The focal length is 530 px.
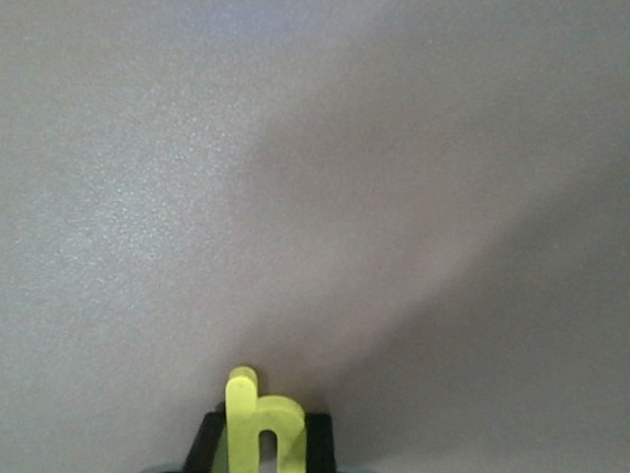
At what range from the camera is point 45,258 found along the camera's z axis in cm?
15.5

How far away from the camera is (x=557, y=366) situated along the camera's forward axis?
0.148 m

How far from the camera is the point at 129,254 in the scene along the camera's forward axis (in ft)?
0.503

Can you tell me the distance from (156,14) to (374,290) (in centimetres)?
9.6

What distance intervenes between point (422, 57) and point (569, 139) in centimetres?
4.4

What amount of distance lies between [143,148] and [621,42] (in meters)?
0.128

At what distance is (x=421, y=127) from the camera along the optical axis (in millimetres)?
141

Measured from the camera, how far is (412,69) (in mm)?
139

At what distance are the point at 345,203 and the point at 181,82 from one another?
5.6 cm

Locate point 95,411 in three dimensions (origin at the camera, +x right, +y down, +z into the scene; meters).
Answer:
(-0.069, 0.055, 0.162)

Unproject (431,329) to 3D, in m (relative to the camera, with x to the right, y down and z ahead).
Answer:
(0.033, 0.027, 0.149)

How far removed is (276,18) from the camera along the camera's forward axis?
0.140 m

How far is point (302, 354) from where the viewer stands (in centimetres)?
15.4

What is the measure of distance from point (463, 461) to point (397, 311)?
5.1 cm

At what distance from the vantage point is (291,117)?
0.143 m

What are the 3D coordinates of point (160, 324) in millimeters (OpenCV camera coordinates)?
(-46, 26, 156)

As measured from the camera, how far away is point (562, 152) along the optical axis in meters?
0.139

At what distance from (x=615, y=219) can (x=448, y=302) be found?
4.9cm
